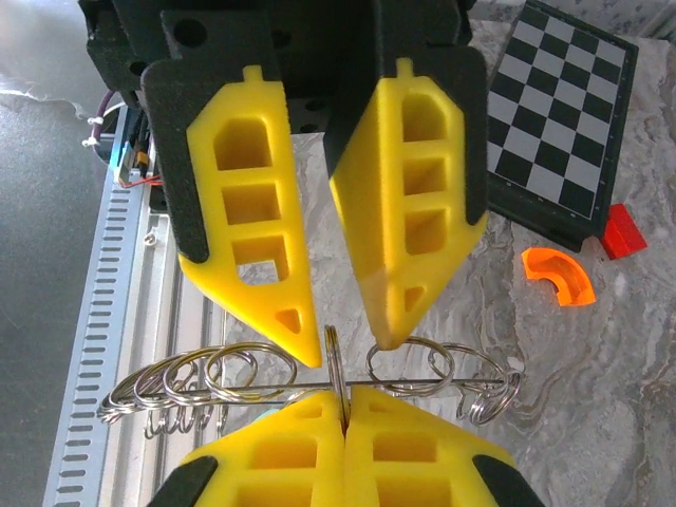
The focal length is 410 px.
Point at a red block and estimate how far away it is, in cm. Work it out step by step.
Pixel: (623, 240)
Endpoints: (609, 216), (630, 254)
Span in pixels = √((630 - 609)² + (254 - 216)²) = 43 px
Physical span ≈ 4.9 cm
Depth = focal length × physical span / span in pixels = 410 × 4.9 / 43 = 46.7 cm
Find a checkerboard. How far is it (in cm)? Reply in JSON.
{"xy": [564, 73], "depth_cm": 55.4}
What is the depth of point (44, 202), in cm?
41.4
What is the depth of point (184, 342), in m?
0.38
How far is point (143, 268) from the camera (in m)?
0.40
